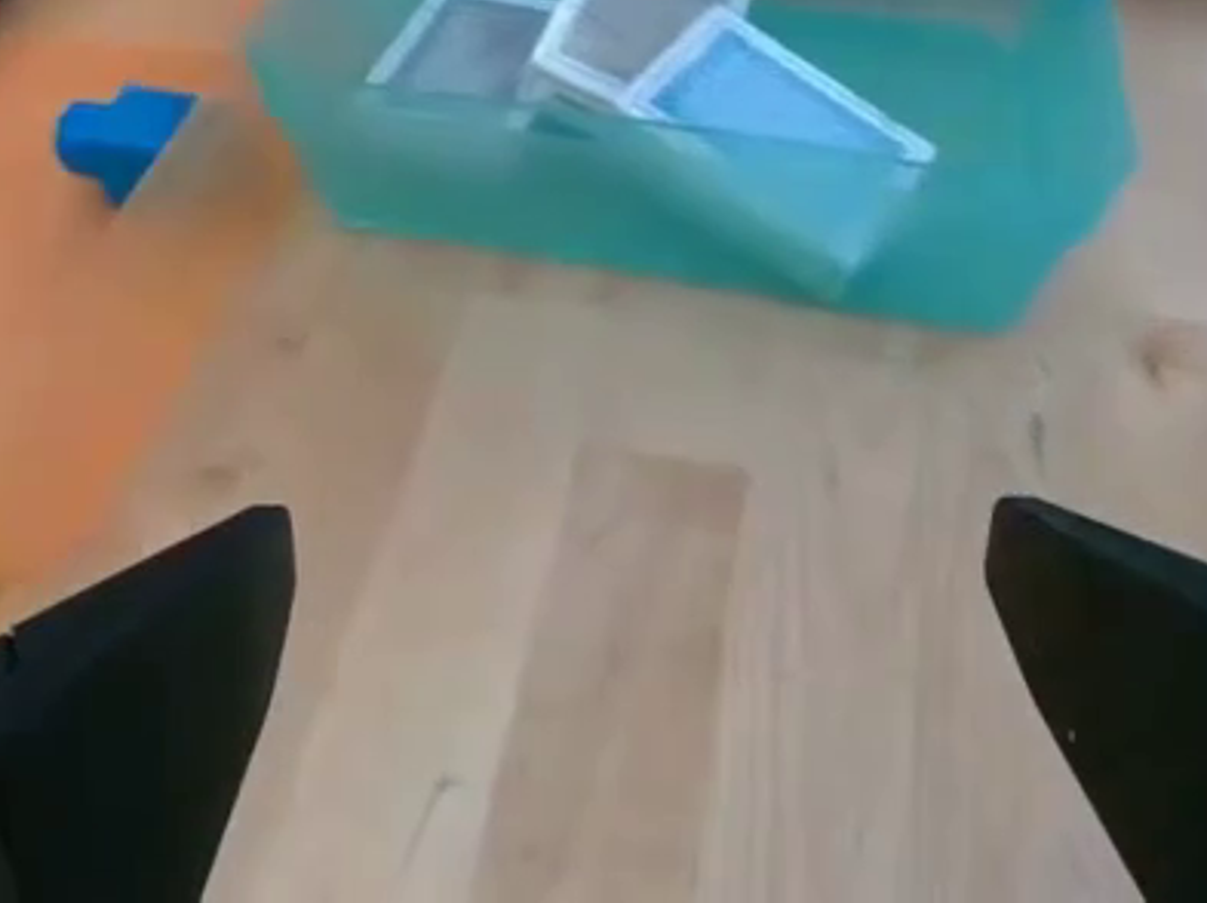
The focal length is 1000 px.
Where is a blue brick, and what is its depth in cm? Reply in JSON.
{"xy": [121, 136], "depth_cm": 33.0}
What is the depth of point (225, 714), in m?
0.09
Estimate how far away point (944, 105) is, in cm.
36.5
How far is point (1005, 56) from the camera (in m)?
0.38
